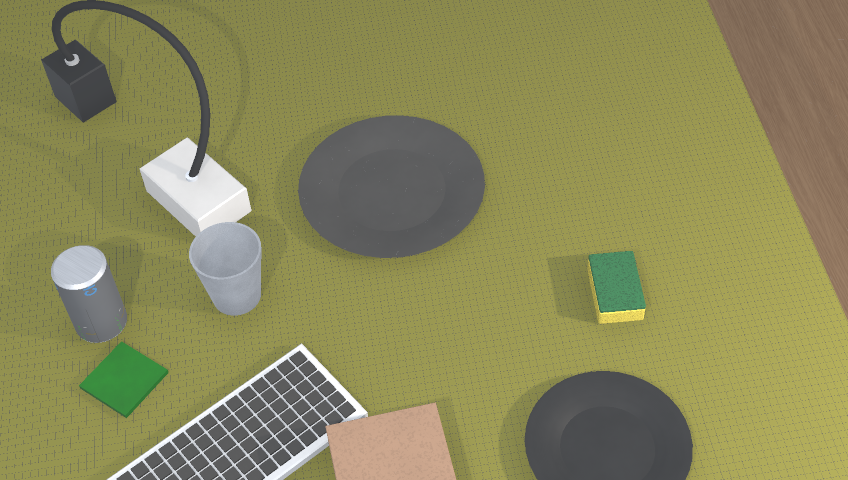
Which sits in front relative to the camera, the tile near x=123, y=379 or the spot at pixel x=363, y=0? The tile near x=123, y=379
How much distance separates the camera from the can near x=89, y=293 in m? 1.51 metres
Please report the distance between the lens and the plate near x=607, y=431. Give it in m. 1.48 metres
Along the viewing direction, how far away is the spot at pixel x=236, y=289 in m? 1.55 metres
Estimate the camera's range to the spot at pixel x=273, y=406. Give it in m. 1.51 metres
What distance separates the spot at pixel x=222, y=282 from the camera in m? 1.53 metres
